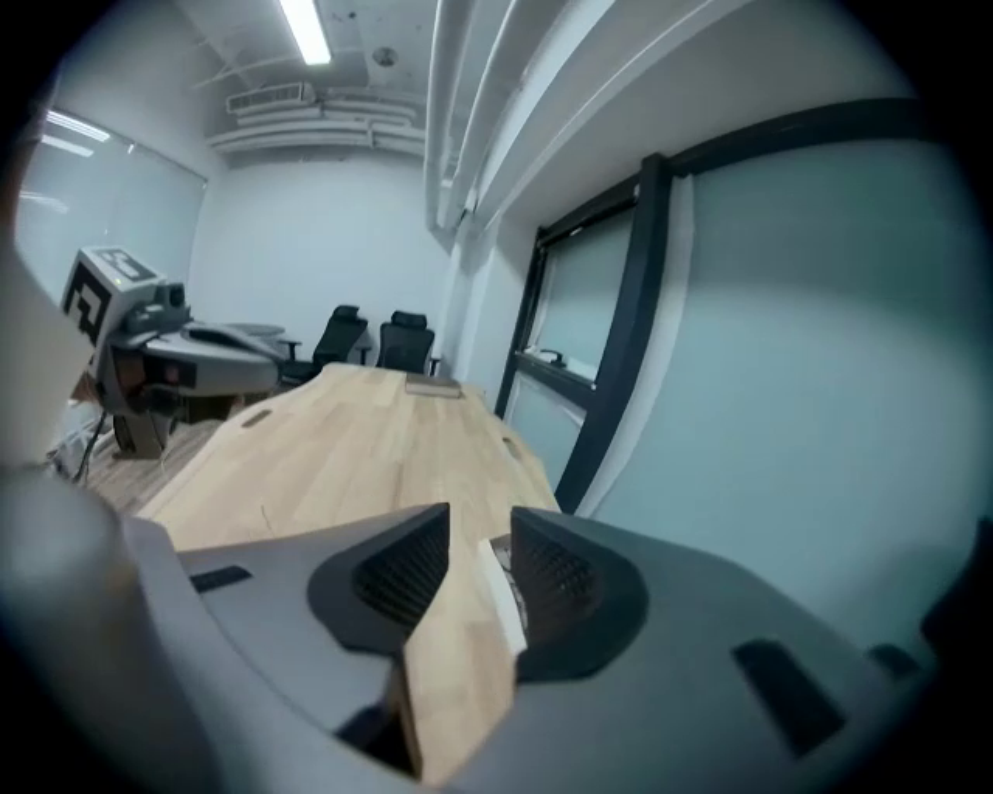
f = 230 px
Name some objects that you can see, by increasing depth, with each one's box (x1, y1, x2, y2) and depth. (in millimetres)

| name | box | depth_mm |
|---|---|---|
| white object | [478, 540, 528, 656] | 225 |
| black office chair | [281, 306, 368, 386] | 2020 |
| black office chair | [377, 312, 434, 374] | 2096 |

